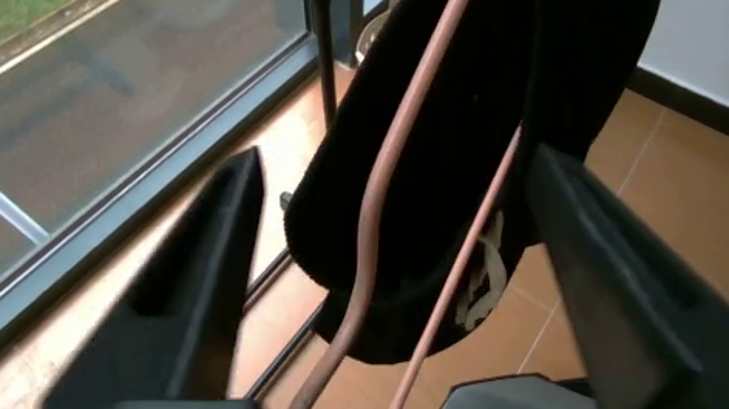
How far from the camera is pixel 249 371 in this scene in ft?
3.930

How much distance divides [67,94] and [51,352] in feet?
2.059

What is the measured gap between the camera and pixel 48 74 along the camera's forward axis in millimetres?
1055

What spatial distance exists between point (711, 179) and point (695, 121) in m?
0.225

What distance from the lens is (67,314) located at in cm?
127.7

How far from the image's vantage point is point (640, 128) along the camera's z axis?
153.2 cm

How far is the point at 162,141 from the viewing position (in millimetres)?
1432

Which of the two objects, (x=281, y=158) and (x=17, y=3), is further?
(x=281, y=158)

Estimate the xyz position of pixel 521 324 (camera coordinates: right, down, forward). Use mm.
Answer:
(382, 293, 1247)

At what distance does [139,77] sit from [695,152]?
1.577 meters

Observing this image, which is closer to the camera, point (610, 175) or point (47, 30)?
point (47, 30)

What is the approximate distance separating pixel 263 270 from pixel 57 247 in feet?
1.754

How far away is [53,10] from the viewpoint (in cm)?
98.1

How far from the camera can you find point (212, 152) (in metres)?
1.479

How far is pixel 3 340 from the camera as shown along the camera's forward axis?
1.211m

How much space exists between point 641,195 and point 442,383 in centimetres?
76.8

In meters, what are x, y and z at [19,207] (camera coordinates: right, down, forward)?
(-0.823, 0.006, 1.177)

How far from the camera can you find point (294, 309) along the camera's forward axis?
1280mm

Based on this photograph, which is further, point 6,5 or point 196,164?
point 196,164

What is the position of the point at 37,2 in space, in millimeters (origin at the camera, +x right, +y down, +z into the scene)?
(-640, -396, 949)

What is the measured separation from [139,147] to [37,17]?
18.20 inches
